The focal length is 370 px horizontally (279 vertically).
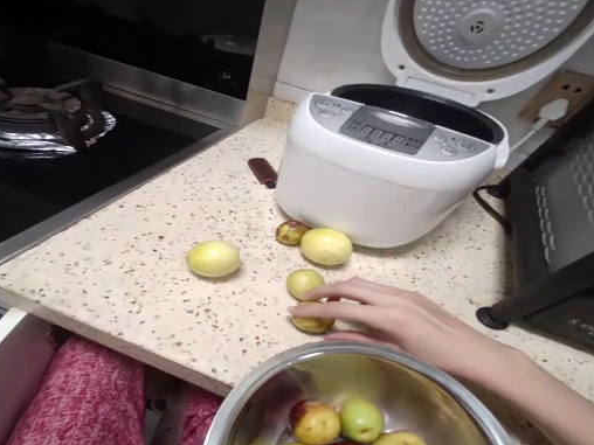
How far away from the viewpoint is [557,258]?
0.400 metres

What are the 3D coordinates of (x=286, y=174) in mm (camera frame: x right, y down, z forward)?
(-14, -74, 443)

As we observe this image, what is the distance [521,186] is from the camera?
59.6cm

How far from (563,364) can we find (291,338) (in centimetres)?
29.0

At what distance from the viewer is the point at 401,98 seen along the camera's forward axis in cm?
50.5

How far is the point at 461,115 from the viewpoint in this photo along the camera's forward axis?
497mm

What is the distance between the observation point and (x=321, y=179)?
0.434 meters

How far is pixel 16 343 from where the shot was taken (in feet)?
1.112

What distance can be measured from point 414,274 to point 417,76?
365mm

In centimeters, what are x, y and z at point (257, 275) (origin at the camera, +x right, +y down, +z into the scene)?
(-4.3, 7.5, 38.1)

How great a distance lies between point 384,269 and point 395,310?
0.164 m

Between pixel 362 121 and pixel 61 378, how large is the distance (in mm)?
490

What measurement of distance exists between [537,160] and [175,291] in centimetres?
59.2

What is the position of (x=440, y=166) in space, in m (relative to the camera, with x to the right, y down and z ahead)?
(0.124, -0.063, 0.338)

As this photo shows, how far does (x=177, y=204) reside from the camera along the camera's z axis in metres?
0.452

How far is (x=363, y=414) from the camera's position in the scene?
0.254 m

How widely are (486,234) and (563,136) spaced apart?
22.0cm

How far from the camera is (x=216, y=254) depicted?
349mm
